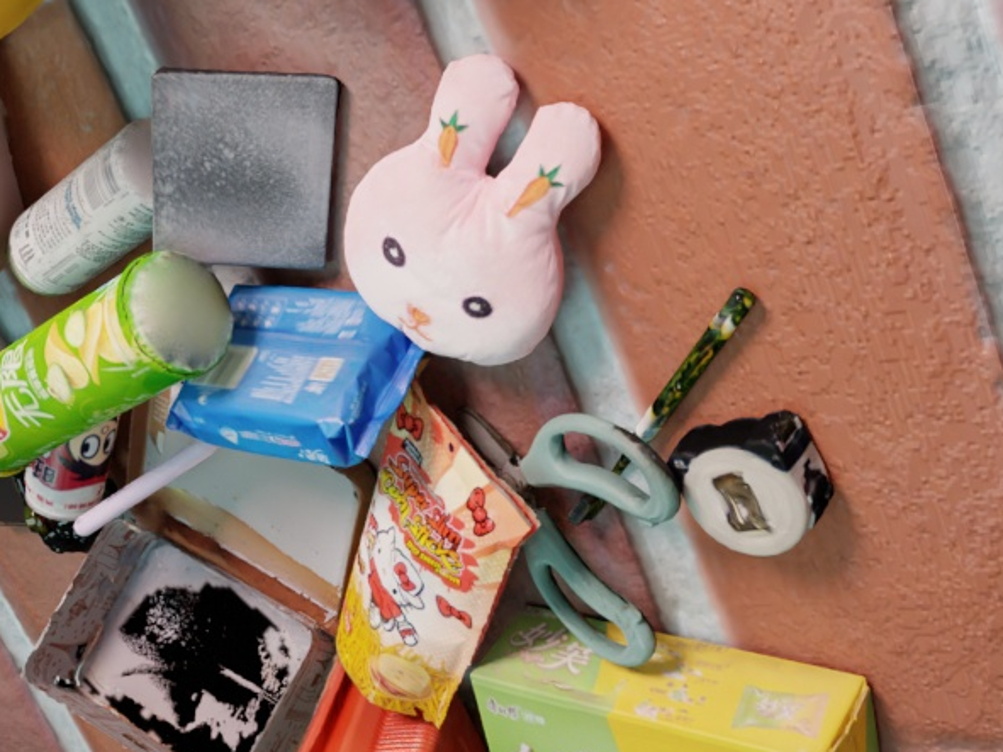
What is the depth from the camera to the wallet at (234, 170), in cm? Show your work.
Edges: (245, 72), (245, 266)
True size parallel to the image plane ~ 10.3 cm
Size in pixels = 266 - 72 = 194 px
Focal length ~ 1560 px
Depth = focal length * true size / size in pixels = 1560 * 10.3 / 194 = 82.8 cm
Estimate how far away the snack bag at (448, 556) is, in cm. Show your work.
Edges: (474, 451), (362, 695)
True size parallel to the image plane ~ 15.3 cm
Size in pixels = sqrt((474 - 362)**2 + (695 - 451)**2) = 268 px
Depth = focal length * true size / size in pixels = 1560 * 15.3 / 268 = 89.1 cm
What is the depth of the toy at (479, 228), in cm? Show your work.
Edges: (574, 103), (426, 352)
True size parallel to the image plane ~ 14.2 cm
Size in pixels = sqrt((574 - 426)**2 + (352 - 103)**2) = 290 px
Depth = focal length * true size / size in pixels = 1560 * 14.2 / 290 = 76.4 cm
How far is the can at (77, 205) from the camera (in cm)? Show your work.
Edges: (10, 270), (151, 150)
True size parallel to the image plane ~ 10.9 cm
Size in pixels = sqrt((151 - 10)**2 + (270 - 150)**2) = 185 px
Depth = focal length * true size / size in pixels = 1560 * 10.9 / 185 = 91.9 cm
